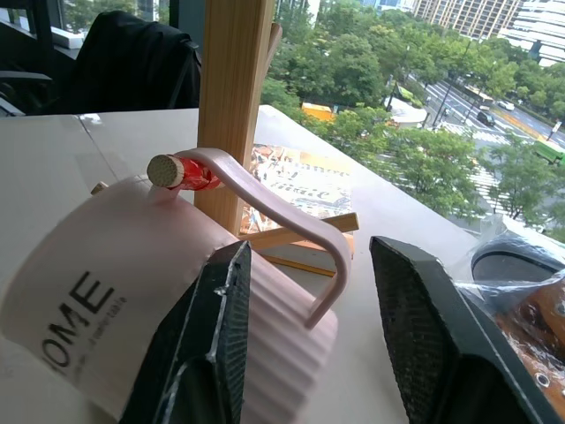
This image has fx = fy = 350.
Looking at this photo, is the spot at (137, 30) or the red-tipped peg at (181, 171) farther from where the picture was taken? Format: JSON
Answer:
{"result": "spot at (137, 30)"}
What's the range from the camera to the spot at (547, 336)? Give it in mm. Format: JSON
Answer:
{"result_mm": 242}
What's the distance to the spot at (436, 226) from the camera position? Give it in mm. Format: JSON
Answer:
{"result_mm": 477}
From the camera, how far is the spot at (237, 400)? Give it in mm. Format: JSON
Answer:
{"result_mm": 71}
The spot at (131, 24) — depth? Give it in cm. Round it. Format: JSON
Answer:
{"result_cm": 87}
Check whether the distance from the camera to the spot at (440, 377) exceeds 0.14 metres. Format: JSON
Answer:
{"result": false}
